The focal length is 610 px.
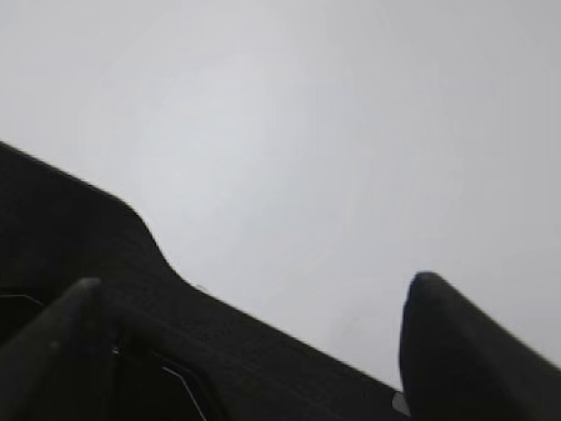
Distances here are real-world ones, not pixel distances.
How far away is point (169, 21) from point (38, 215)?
74.4 centimetres

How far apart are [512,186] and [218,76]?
16.6 centimetres

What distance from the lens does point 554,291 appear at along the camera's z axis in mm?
306

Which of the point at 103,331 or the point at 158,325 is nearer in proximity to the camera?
the point at 103,331

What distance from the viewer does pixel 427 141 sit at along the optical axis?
0.326 metres

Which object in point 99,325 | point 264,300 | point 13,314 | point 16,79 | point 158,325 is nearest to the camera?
point 99,325

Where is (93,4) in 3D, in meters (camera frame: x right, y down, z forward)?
(-0.107, -0.118, 0.347)

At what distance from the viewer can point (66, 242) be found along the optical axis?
3.245 ft

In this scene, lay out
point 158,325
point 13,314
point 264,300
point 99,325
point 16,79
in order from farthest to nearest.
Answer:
point 158,325
point 13,314
point 16,79
point 264,300
point 99,325

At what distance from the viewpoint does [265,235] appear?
31.4 centimetres

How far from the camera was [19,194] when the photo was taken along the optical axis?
100.8cm

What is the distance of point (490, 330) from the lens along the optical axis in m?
0.097

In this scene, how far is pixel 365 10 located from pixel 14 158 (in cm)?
84.4

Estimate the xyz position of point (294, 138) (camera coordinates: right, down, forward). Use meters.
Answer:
(0.007, -0.039, 0.327)

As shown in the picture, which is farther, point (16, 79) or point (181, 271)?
point (16, 79)

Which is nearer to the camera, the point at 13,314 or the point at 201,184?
the point at 201,184

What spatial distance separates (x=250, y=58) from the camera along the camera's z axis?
0.339m

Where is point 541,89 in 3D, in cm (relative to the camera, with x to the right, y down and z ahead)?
(14.0, -6.5, 33.3)

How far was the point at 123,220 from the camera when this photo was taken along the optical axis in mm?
1000

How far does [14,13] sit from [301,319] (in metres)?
0.236

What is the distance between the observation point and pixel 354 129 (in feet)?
1.075

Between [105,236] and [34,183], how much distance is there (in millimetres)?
155

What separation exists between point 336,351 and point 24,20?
25.1cm
